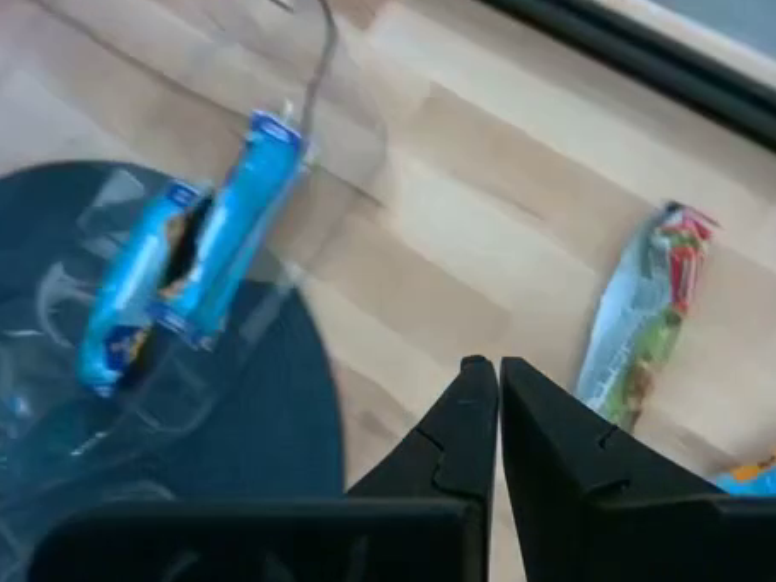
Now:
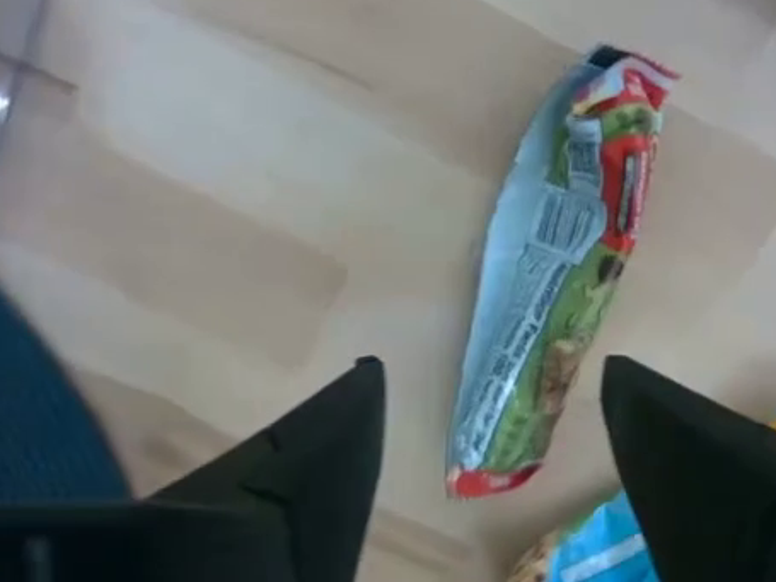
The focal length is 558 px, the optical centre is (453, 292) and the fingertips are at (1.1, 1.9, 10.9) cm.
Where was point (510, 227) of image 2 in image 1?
[614, 299]
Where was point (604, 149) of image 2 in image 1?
[671, 253]
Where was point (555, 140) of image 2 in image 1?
[643, 251]
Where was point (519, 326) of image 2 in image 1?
[616, 353]
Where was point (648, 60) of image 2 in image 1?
[698, 212]
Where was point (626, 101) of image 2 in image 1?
[683, 229]
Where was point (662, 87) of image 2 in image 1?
[707, 229]
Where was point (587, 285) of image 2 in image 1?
[659, 328]
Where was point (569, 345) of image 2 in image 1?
[647, 365]
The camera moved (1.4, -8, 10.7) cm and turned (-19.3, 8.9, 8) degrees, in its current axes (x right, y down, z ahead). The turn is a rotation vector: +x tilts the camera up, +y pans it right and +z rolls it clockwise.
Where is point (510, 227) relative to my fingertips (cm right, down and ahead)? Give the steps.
Same point in image 1: (614, 299)
Lens distortion: small
Without the rotation = (614, 299) rotated by (19.3, -8.9, -8) degrees = (516, 90)
Shift in y = 90 − 227 = -137 px
Pixels from centre = 90 − 292 = -202 px
Depth = (focal length × move down − pixels from centre × move ahead) / shift = (558 × (-8) − (-202) × 10.7) / (-137) = (-4464 − (-2161.4)) / (-137) = -2302.6 / (-137) = 16.8 cm
Right of the camera = (x − centre x) × depth / focal length = (510 − 453) × 16.8 / 558 = 1.7 cm
Down from the camera = (y − centre y) × depth / focal length = (227 − 292) × 16.8 / 558 = -2.0 cm
Offset = (right, down, depth) − fingertips = (1.7, -2.0, 16.8) − (1.1, 1.9, 10.9) = (0.6, -3.9, 5.9) cm
Between the fingers? no
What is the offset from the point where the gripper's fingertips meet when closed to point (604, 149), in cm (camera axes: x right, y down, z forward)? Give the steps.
Same point in image 1: (671, 253)
Lens distortion: small
Without the rotation = (671, 253) rotated by (19.3, -8.9, -8) degrees = (569, 32)
Shift in y = 32 − 149 = -117 px
Pixels from centre = 32 − 292 = -260 px
Depth = (focal length × move down − pixels from centre × move ahead) / shift = (558 × (-8) − (-260) × 10.7) / (-117) = (-4464 − (-2782)) / (-117) = -1682 / (-117) = 14.4 cm
Right of the camera = (x − centre x) × depth / focal length = (604 − 453) × 14.4 / 558 = 3.9 cm
Down from the camera = (y − centre y) × depth / focal length = (149 − 292) × 14.4 / 558 = -3.7 cm
Offset = (right, down, depth) − fingertips = (3.9, -3.7, 14.4) − (1.1, 1.9, 10.9) = (2.8, -5.6, 3.5) cm
Between the fingers? no
